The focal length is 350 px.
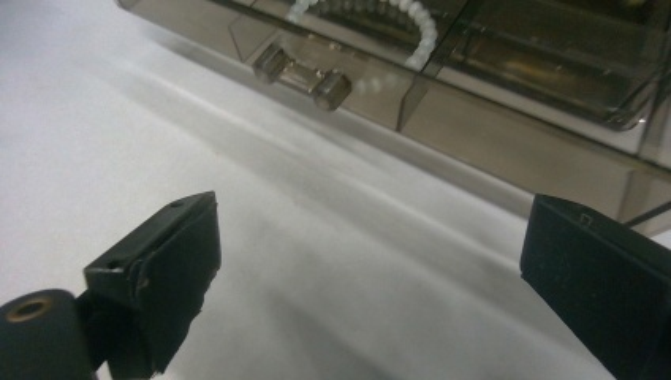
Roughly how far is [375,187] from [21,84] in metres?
0.19

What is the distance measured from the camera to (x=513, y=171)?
10.6 centimetres

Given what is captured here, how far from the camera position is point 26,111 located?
0.17 meters

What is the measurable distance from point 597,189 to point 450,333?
0.205ft

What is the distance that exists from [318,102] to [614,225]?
84 millimetres

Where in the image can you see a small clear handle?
(306,76)

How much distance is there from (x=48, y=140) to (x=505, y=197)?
8.11 inches

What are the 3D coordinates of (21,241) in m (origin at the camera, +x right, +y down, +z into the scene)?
(-0.122, 0.020, 0.133)

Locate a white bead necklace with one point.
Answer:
(412,24)

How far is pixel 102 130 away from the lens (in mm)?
161

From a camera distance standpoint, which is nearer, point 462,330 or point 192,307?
point 192,307

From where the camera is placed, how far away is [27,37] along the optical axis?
0.20 metres

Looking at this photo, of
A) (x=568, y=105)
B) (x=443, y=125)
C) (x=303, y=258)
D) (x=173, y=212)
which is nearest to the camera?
(x=173, y=212)

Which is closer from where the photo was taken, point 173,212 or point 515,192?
point 173,212

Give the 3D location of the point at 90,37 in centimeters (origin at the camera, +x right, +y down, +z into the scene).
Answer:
(-14.1, -8.8, 19.7)

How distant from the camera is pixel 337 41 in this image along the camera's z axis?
0.10 meters

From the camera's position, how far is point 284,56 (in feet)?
0.38

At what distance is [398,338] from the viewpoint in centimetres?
11.4

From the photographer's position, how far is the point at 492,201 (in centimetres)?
14.0
